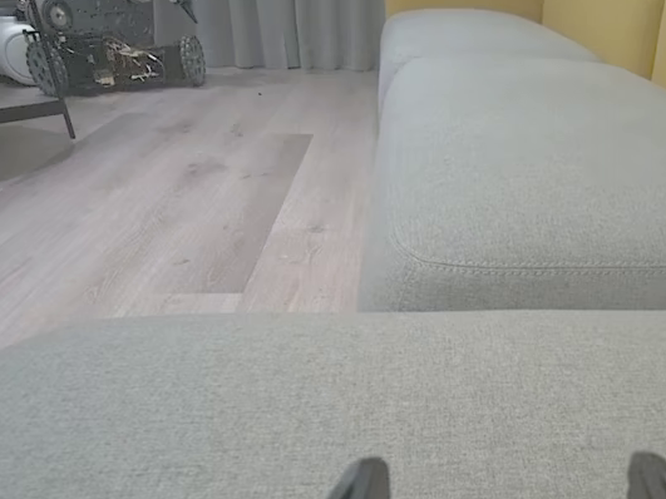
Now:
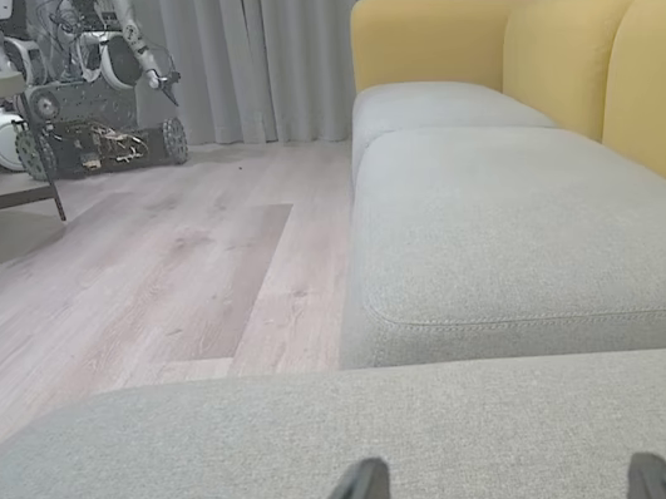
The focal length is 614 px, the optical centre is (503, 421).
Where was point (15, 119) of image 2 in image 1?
[27, 29]
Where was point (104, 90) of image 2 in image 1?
[120, 2]
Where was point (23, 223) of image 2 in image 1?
[29, 139]
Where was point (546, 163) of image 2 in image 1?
[595, 96]
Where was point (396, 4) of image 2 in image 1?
out of view
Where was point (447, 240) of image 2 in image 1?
[487, 170]
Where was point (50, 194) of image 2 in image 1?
[60, 110]
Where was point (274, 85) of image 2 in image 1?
[298, 7]
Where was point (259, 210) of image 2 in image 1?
[277, 138]
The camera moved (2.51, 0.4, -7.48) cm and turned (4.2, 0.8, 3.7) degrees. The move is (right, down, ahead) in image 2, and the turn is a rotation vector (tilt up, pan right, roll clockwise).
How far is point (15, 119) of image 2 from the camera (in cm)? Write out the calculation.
In image 1: (27, 29)
Lens distortion: too large to triangulate
Depth by eye ≈ 250.2 cm
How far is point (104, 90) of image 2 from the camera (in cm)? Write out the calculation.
In image 1: (120, 2)
Lens distortion: too large to triangulate
Depth by eye ≈ 265.3 cm
